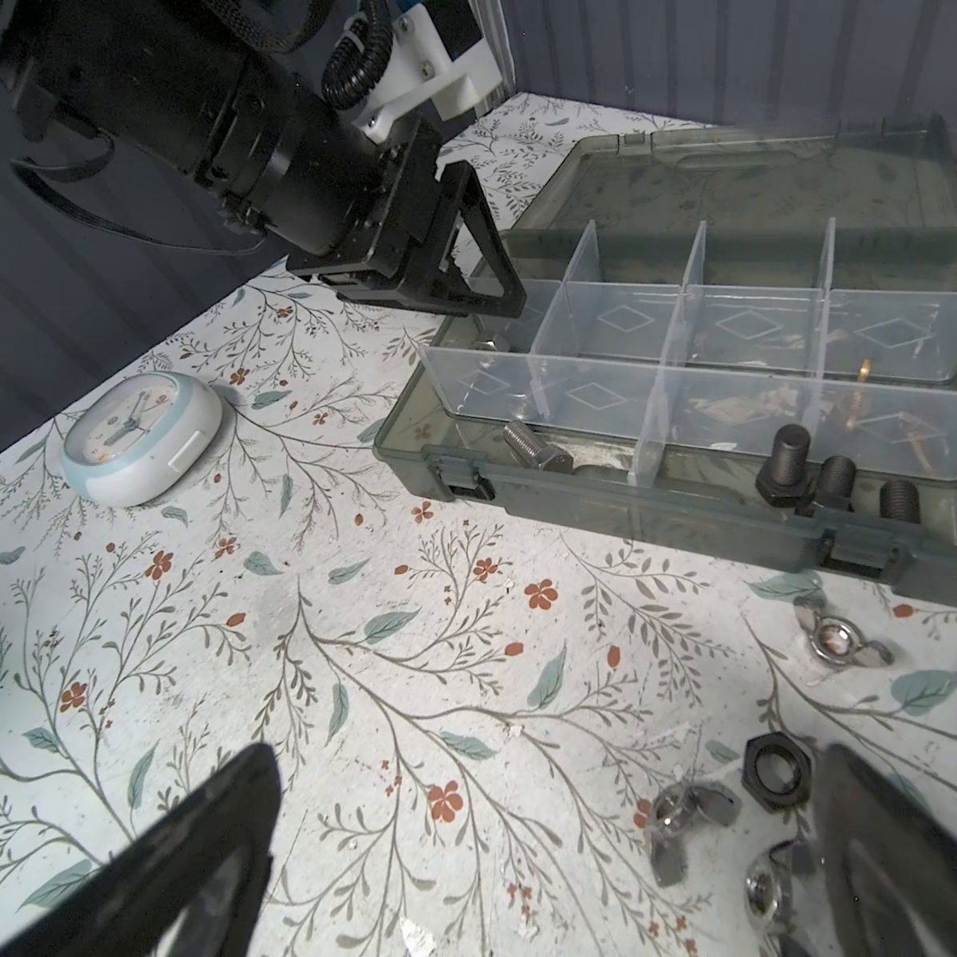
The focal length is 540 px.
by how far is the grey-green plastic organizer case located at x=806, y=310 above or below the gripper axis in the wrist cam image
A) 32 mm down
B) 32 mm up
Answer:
B
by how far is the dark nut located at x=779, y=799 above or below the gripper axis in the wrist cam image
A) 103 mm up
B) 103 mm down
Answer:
B
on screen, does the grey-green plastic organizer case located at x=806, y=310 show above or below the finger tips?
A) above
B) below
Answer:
A
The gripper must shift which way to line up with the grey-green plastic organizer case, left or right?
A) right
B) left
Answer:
A
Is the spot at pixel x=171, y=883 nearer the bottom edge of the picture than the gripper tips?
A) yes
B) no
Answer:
A
